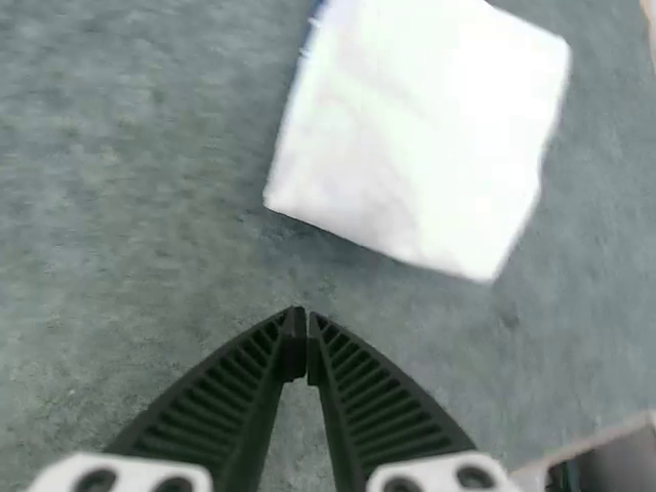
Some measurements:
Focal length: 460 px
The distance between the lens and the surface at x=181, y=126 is 27.7 centimeters.
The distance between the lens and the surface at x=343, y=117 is 25.0 centimeters.
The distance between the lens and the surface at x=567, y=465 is 109.2 centimeters.
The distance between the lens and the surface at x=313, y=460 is 28.1 centimeters.
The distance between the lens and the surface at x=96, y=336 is 25.8 centimeters.
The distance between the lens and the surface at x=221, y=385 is 10.0 centimeters.
